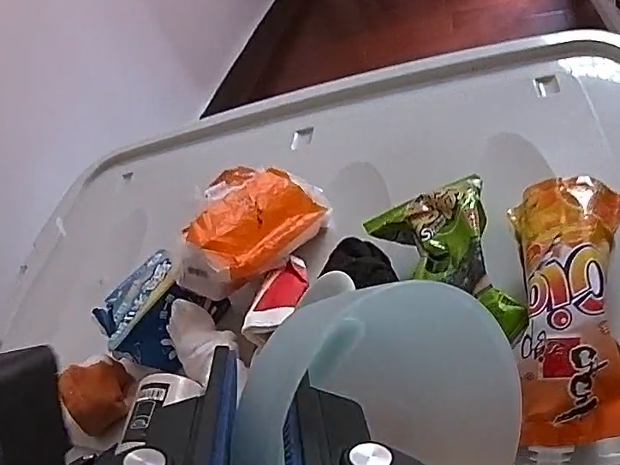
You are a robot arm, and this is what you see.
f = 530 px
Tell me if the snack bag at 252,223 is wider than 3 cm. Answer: yes
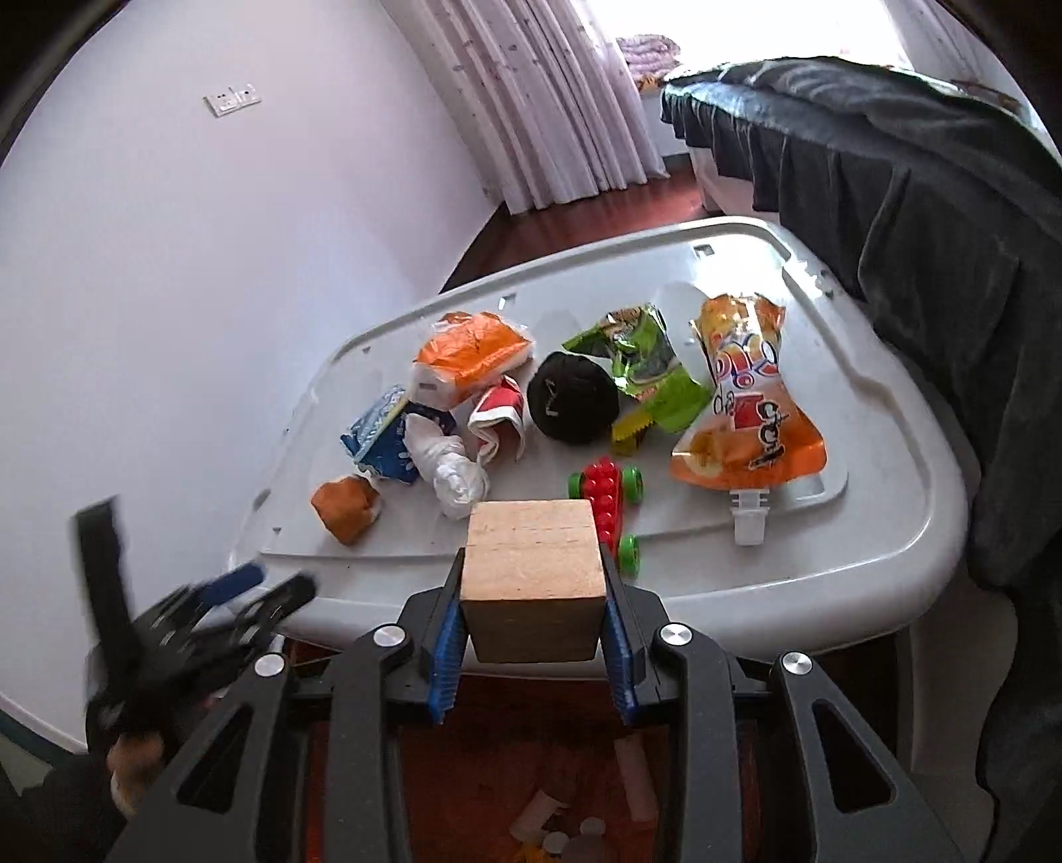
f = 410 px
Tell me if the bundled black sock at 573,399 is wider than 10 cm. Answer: no
